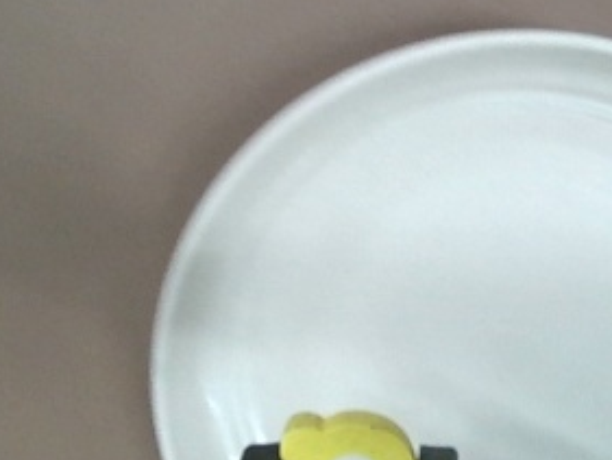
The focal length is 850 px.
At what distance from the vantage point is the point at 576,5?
218 millimetres

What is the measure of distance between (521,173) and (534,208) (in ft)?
0.035

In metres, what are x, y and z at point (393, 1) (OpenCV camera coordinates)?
(0.024, -0.062, 0.227)

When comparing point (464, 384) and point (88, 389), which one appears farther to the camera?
point (88, 389)

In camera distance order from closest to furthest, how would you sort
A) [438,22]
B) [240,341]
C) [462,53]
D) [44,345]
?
[462,53] → [438,22] → [240,341] → [44,345]

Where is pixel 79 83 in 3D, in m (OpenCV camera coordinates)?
(-0.064, -0.042, 0.248)

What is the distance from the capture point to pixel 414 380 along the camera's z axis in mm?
247

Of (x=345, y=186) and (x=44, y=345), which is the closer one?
(x=345, y=186)

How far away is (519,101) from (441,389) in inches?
3.42

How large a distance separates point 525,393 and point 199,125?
0.400ft

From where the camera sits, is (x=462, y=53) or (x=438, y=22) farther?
(x=438, y=22)

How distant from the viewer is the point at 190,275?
23.2 cm

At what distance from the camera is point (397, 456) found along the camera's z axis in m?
0.150

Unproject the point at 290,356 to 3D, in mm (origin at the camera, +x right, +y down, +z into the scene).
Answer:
(-4, 37, 250)

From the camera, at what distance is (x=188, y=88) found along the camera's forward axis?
243 mm

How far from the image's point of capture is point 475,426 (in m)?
0.247

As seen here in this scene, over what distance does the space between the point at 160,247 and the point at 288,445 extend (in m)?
0.115

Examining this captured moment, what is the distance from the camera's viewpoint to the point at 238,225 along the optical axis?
23.0cm

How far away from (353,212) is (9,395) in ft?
0.412

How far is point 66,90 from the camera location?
0.819ft

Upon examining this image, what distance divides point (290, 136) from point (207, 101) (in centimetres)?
3.7

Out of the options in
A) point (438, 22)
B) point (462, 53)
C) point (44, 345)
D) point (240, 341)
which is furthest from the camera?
point (44, 345)

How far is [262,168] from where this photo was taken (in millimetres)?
222
